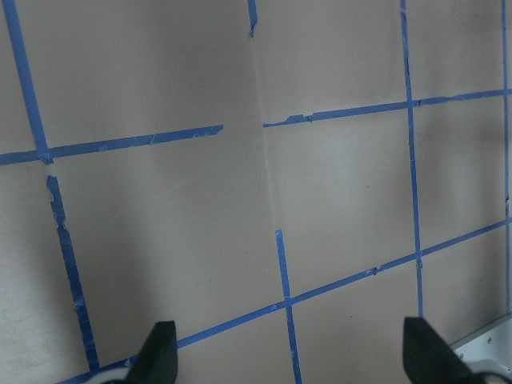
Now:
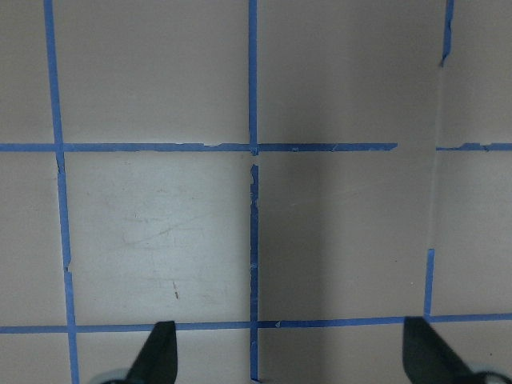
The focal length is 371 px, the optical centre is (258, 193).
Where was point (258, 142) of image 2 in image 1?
[48, 146]
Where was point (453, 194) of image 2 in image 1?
[288, 170]
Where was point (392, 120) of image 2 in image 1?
[211, 100]
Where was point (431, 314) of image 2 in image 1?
[291, 295]
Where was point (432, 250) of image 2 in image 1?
[279, 232]
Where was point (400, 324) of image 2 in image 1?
[264, 317]
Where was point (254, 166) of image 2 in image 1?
[50, 178]
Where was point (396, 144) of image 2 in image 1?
[221, 126]
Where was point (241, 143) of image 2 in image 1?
[24, 151]
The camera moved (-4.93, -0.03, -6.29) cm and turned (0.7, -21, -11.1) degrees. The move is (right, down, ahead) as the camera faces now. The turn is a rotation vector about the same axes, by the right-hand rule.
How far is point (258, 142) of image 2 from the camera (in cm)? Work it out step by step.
In image 1: (48, 146)
Lens distortion: small
Corrected for the turn = (48, 146) rotated by (-0.7, 21, 11.1) degrees = (212, 133)
Parallax in x = 212 - 258 = -46 px
Pixels from centre = 212 - 258 = -46 px
Depth = (focal length * move right - pixels from centre * move ahead) / parallax = (371 * (-4.93) - (-46) * (-6.29)) / (-46) = (-1829.03 - 289.34) / (-46) = -2118.37 / (-46) = 46.1 cm
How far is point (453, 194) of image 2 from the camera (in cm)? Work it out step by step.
In image 1: (288, 170)
Lens distortion: small
Corrected for the turn = (288, 170) rotated by (-0.7, 21, 11.1) degrees = (439, 193)
Parallax in x = 439 - 453 = -14 px
Pixels from centre = 439 - 258 = 181 px
Depth = (focal length * move right - pixels from centre * move ahead) / parallax = (371 * (-4.93) - 181 * (-6.29)) / (-14) = (-1829.03 - (-1138.49)) / (-14) = -690.54 / (-14) = 49.3 cm
